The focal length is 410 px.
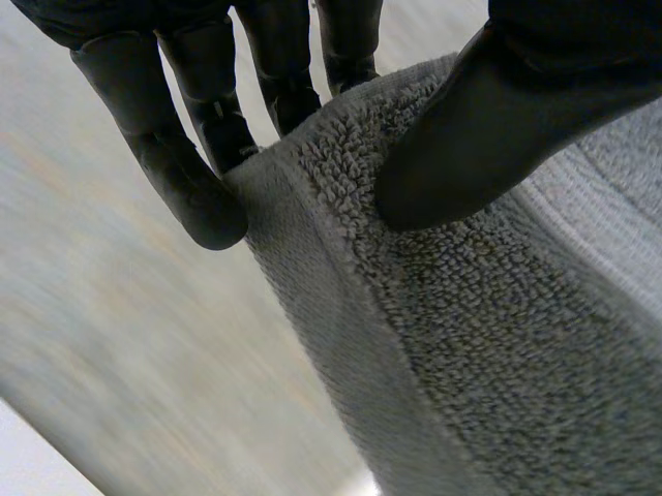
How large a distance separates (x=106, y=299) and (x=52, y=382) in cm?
12.3

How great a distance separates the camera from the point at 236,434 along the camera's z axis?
1.836 feet

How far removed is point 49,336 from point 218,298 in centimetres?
21.2

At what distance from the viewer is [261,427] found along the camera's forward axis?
0.567 meters

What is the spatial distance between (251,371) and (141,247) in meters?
0.222

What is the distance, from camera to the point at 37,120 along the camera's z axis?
0.489 metres

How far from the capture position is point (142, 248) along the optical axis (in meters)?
0.522

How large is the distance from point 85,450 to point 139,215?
31.0 centimetres

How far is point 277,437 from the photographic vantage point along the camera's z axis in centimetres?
57.2

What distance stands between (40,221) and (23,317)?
122 millimetres

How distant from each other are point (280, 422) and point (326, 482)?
0.099 meters

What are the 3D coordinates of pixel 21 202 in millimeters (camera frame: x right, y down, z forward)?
(-380, -61, 491)

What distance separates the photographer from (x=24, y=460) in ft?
1.493

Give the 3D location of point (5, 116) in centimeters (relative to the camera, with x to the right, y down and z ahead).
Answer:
(-39.1, -16.2, 48.2)

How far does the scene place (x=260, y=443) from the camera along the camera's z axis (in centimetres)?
56.7

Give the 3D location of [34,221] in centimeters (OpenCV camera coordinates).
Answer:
(-36.6, -3.7, 49.5)

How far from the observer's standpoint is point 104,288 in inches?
20.31

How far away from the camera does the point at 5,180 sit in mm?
486
